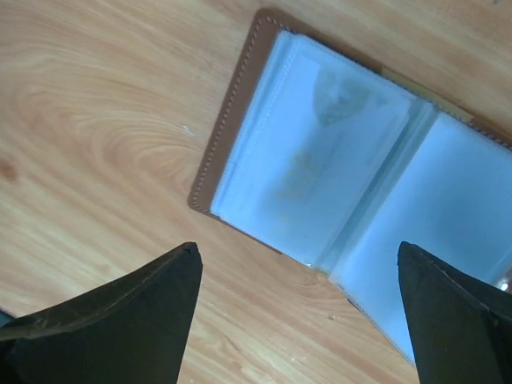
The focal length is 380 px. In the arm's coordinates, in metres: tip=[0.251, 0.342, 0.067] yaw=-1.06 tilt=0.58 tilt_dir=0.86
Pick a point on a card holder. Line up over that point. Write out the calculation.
Card holder: pixel (272, 22)
Where the gripper would land: (303, 222)
Offset right in the picture ~ -0.014 m
Offset up in the picture ~ 0.089 m
Picture right, in the arm's axes = (cos(yaw), sin(yaw)) = (cos(-1.06), sin(-1.06)) = (0.489, -0.872)
Picture up, in the arm's axes = (-sin(yaw), cos(yaw)) = (0.872, 0.489)
Move = offset right * picture right + offset up * picture up = -0.014 * (0.489, -0.872) + 0.089 * (0.872, 0.489) = (0.071, 0.056) m
Goal = tip + move = (0.251, 0.342) + (0.071, 0.056) = (0.322, 0.398) m
Length of the move = sqrt(0.071**2 + 0.056**2) = 0.090 m
Already lined up (within 0.02 m)? 0.090 >= 0.02, so no
